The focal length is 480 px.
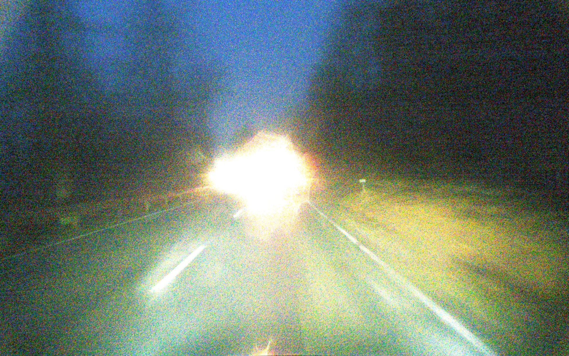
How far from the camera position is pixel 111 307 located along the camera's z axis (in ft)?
19.6

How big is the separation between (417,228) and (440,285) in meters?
5.52

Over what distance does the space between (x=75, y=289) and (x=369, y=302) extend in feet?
13.4

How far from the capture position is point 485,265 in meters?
7.75

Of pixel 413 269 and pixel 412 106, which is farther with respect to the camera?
pixel 412 106

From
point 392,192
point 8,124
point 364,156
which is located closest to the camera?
point 8,124

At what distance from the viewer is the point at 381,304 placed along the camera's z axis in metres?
6.19

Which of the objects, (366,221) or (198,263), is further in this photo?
(366,221)

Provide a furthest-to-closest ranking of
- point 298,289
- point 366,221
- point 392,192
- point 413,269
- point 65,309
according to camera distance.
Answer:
point 392,192 > point 366,221 > point 413,269 > point 298,289 > point 65,309

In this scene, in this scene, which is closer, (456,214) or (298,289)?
(298,289)

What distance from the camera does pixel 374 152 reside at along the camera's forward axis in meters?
35.6

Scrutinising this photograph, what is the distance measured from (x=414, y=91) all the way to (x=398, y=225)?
13.7 m

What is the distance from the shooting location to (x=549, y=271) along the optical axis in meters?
6.44

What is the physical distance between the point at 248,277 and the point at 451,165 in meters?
15.2

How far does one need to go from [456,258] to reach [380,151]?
27.6 metres

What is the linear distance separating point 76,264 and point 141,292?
2.87 meters

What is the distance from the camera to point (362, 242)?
11402mm

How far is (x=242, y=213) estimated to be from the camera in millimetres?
20971

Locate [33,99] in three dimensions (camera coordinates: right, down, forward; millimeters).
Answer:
(-10281, -2906, 19226)

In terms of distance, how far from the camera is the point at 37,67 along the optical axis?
19301 mm

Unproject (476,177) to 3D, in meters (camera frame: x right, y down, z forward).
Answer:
(7.02, 0.07, 17.92)

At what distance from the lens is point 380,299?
635 centimetres

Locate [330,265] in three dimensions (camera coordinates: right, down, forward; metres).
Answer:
(0.74, 1.54, 8.54)
